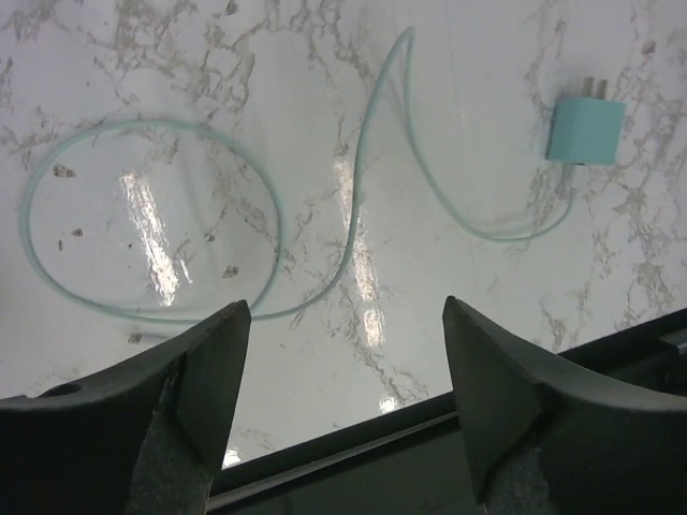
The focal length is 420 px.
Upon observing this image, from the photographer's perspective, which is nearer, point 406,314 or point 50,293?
point 50,293

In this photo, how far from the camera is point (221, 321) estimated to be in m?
0.120

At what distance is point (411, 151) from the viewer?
0.902ft

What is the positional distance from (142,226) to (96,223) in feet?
0.078

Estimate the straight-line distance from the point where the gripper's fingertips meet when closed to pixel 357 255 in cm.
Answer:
13.5

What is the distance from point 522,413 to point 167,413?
0.071m

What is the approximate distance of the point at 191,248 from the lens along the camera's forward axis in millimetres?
252

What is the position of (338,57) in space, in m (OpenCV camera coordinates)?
(-0.007, -0.120, 0.249)

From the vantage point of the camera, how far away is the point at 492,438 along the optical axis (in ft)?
0.326

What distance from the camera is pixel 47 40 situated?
0.209 meters

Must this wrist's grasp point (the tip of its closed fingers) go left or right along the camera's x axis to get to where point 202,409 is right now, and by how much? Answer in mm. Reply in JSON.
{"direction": "left", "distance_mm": 35}

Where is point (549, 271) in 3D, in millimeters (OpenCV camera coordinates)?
(157, 10, 330)

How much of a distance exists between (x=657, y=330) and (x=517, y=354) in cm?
38.9

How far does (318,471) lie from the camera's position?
31.8 cm

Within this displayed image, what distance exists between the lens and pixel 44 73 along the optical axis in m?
0.212

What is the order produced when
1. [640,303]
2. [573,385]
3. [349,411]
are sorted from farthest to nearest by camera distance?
[640,303], [349,411], [573,385]

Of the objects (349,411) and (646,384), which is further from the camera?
(646,384)

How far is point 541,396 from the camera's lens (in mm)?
73

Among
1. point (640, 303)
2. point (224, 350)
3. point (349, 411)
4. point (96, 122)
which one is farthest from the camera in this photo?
point (640, 303)

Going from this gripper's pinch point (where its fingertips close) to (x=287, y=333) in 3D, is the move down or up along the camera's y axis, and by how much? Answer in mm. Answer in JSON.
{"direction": "down", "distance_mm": 31}

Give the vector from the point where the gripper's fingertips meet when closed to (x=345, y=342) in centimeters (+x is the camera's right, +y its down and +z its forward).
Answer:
(-0.2, 4.0, 14.6)

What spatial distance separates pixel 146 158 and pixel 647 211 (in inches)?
14.79

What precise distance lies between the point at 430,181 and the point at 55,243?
0.229 meters

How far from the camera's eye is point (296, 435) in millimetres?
303

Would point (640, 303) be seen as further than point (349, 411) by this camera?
Yes

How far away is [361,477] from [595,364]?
0.752 ft

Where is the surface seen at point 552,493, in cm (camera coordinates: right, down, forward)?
(3.5, 4.0, 7.2)
